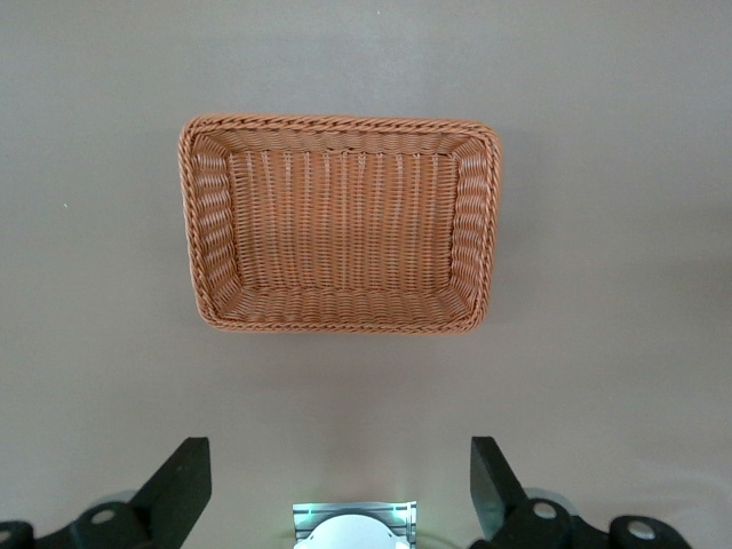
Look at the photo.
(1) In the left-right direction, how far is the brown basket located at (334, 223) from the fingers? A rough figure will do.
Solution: Left by 3 centimeters.
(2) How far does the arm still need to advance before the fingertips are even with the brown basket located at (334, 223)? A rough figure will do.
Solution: About 39 centimeters.
